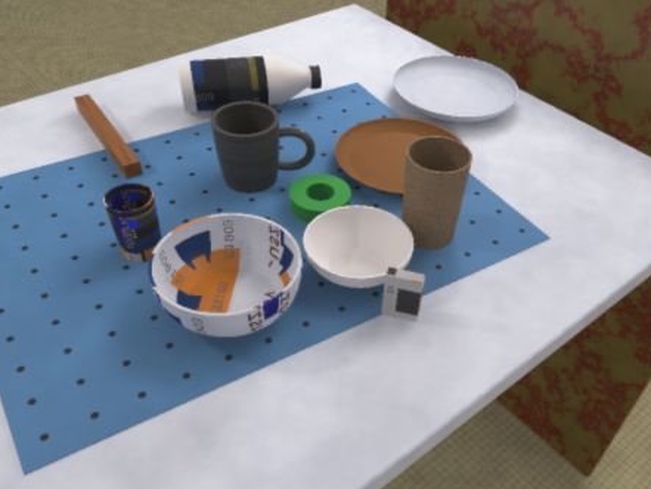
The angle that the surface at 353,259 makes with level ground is 0°.
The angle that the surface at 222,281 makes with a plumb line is 90°.
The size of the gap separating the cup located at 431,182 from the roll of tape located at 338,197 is 6.1 centimetres.
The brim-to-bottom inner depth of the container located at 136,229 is 5.9 centimetres.
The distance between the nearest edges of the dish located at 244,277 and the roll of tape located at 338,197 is 7.4 centimetres.
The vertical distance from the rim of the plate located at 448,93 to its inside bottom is 1.9 centimetres.
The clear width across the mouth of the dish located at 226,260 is 12.9 centimetres.
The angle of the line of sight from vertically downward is 49°.
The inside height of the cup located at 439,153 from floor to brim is 9.6 centimetres.
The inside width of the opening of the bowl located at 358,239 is 10.5 centimetres.
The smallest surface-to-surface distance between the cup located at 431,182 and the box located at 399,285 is 9.0 centimetres.
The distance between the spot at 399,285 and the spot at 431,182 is 11.1 centimetres.
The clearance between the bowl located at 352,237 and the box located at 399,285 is 0.6 centimetres.
